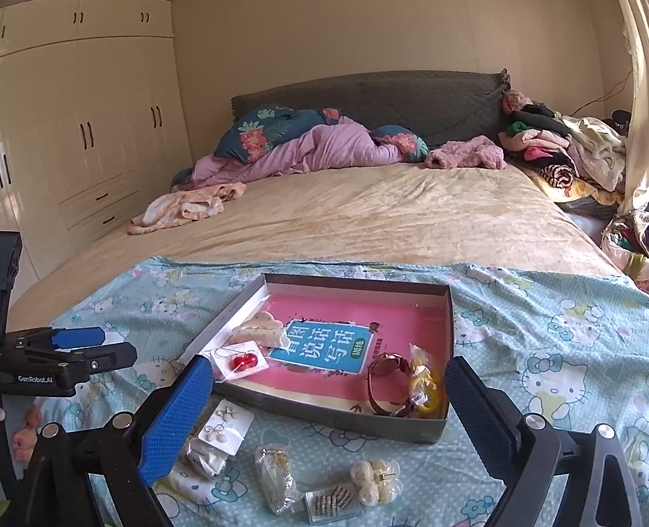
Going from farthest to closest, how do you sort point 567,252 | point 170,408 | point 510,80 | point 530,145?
point 510,80, point 530,145, point 567,252, point 170,408

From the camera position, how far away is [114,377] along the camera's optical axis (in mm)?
322

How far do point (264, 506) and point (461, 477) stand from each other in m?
0.174

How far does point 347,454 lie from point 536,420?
216mm

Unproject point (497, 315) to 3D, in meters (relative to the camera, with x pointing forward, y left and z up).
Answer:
(0.349, -0.238, -0.069)

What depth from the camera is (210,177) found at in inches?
56.66

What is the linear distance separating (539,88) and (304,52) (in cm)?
187.3

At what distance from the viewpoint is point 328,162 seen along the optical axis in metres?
1.489

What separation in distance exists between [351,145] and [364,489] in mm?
1503

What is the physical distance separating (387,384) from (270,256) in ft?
1.348

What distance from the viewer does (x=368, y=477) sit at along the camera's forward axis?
18.8 cm

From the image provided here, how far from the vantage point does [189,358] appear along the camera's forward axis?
1.055 feet

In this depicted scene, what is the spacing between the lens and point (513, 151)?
139.0 cm

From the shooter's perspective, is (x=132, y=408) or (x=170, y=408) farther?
(x=132, y=408)

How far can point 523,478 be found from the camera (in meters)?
0.042

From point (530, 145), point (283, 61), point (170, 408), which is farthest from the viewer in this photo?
point (283, 61)

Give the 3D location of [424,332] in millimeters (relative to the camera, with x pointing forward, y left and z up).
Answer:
(358, -130, -88)

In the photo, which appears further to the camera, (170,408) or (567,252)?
(567,252)

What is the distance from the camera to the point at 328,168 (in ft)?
4.982

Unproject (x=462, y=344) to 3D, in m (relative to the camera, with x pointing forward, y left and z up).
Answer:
(0.325, -0.172, -0.098)

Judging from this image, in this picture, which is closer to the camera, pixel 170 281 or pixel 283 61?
pixel 170 281

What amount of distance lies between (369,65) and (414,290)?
7.021 feet

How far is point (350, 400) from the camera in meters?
0.278
